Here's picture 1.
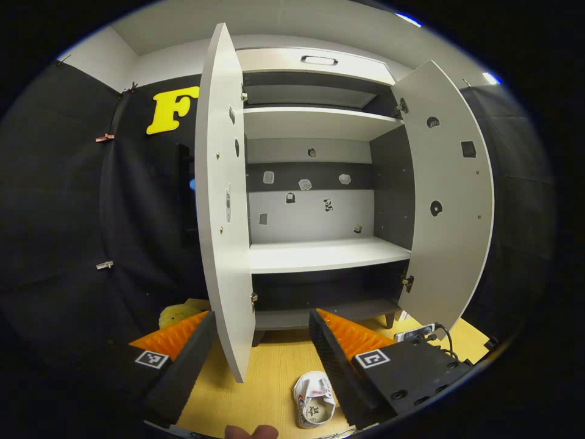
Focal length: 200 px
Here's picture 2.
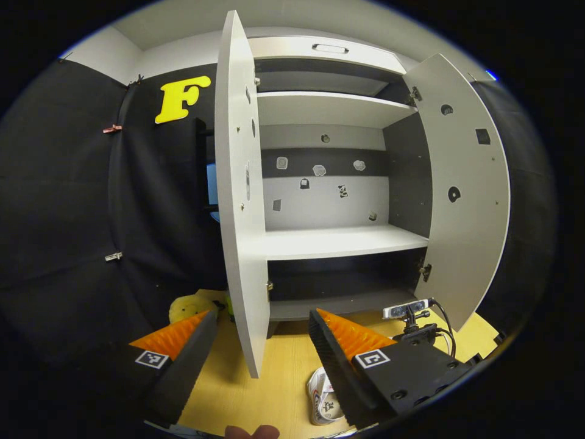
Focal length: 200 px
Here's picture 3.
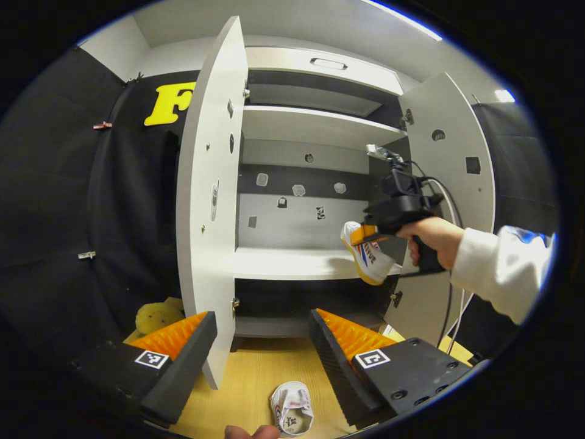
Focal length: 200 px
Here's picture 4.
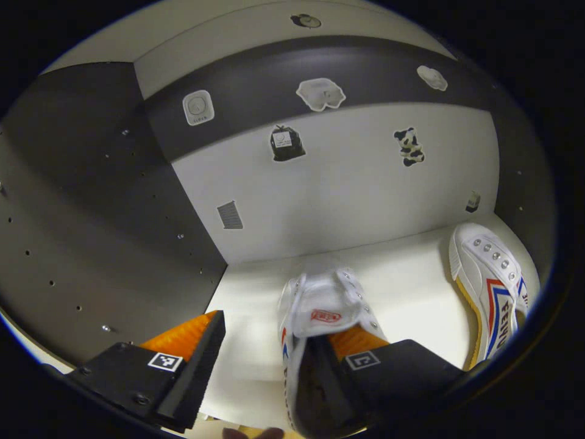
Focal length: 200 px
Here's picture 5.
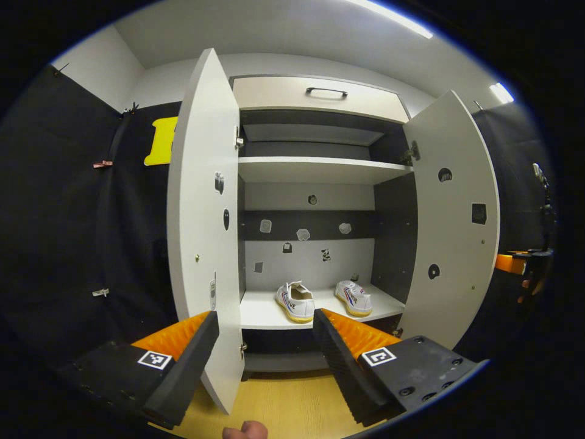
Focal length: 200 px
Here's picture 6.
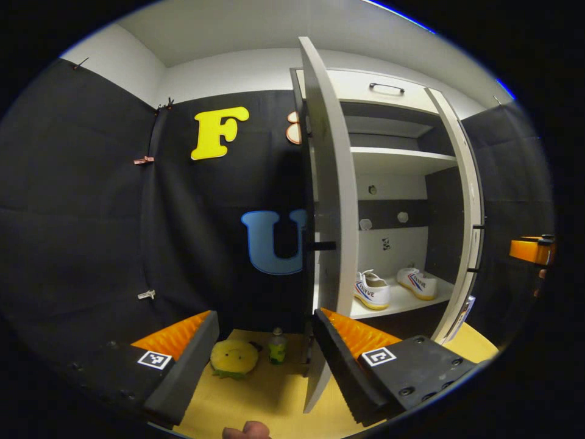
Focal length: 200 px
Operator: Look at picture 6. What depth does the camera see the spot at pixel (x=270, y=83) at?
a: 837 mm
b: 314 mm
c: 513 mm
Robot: a
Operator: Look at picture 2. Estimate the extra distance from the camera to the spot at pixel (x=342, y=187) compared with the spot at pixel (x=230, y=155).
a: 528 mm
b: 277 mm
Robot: a
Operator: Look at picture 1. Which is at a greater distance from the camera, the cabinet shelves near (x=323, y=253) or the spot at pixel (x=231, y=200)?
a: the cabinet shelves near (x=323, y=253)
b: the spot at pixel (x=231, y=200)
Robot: a
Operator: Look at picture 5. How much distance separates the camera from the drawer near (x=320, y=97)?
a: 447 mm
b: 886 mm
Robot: a
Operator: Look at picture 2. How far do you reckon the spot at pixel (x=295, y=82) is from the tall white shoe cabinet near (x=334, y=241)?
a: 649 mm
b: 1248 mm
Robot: a
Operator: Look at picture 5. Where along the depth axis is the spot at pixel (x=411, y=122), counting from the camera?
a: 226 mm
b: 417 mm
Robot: b
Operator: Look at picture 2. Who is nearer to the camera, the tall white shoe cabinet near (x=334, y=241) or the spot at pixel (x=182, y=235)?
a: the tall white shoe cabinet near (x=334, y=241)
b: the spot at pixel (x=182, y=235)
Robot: a
